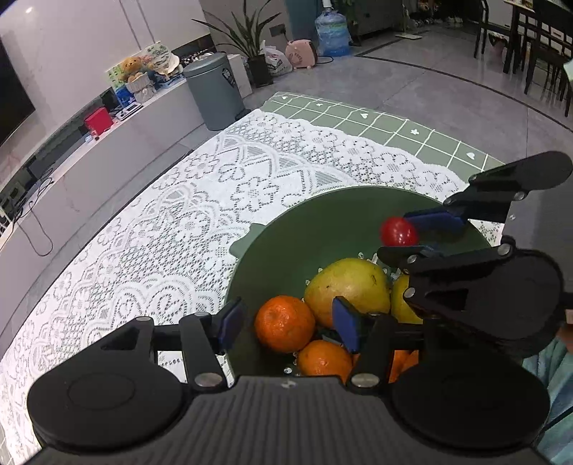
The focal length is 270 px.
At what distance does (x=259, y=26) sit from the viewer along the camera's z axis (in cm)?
130.5

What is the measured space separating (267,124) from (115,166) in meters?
1.153

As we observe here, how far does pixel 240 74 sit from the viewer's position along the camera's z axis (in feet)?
4.711

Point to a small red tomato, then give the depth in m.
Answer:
(399, 232), 0.185 m

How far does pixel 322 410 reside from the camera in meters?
0.050

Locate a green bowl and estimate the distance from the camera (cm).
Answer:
[304,233], 22.1 cm

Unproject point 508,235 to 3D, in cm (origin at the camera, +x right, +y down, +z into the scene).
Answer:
(10.6, -0.2, 9.5)

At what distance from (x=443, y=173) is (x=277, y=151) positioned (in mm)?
249

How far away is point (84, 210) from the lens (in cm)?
113.7

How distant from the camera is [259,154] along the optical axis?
40.8 centimetres

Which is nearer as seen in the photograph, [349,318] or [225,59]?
[349,318]

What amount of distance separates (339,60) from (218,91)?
1.176 metres

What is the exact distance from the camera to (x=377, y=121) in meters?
0.406

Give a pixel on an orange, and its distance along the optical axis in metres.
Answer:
(285, 324), 0.179 metres

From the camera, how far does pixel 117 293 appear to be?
304 mm

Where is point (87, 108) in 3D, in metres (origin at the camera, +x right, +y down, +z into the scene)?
(-1.171, -0.768, 1.094)

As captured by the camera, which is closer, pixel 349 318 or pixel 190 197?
pixel 349 318

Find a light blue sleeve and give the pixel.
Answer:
[552,368]

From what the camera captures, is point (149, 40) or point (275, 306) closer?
point (275, 306)

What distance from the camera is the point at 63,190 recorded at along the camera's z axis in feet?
3.271

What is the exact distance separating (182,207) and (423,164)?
0.352 m

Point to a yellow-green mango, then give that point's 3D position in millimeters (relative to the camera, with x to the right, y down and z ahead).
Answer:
(349, 286), at (45, 34, 186)
